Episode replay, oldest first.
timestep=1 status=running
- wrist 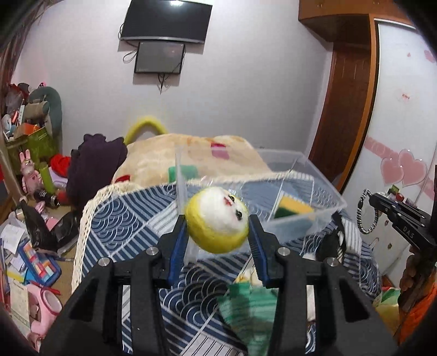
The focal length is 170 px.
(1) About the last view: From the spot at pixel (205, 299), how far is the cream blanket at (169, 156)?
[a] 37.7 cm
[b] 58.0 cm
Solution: [b] 58.0 cm
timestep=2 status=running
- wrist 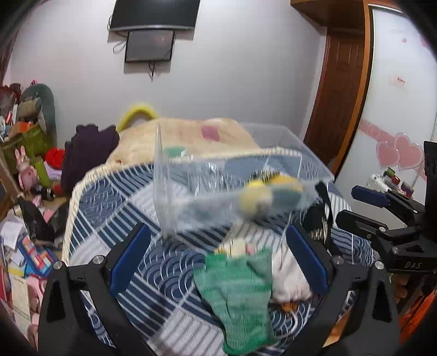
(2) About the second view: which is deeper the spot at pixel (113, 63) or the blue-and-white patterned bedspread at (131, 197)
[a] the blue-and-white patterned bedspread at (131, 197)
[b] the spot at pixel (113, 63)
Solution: [b] the spot at pixel (113, 63)
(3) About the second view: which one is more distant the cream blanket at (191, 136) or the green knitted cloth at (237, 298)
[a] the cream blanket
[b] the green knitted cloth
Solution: [a] the cream blanket
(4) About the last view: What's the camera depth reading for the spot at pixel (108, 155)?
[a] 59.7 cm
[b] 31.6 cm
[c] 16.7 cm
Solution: [a] 59.7 cm
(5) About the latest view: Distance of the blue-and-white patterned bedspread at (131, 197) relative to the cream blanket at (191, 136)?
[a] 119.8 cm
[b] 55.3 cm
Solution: [b] 55.3 cm
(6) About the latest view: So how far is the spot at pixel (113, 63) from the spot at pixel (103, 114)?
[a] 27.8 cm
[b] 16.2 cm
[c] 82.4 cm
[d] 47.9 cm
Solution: [d] 47.9 cm
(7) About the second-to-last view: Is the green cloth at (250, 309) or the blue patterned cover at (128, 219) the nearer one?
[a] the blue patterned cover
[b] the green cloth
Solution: [b] the green cloth
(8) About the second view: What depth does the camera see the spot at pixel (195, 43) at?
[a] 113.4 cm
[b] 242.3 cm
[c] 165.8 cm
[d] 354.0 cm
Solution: [a] 113.4 cm
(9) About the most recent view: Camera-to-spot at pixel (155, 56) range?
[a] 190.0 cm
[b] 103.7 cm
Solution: [b] 103.7 cm
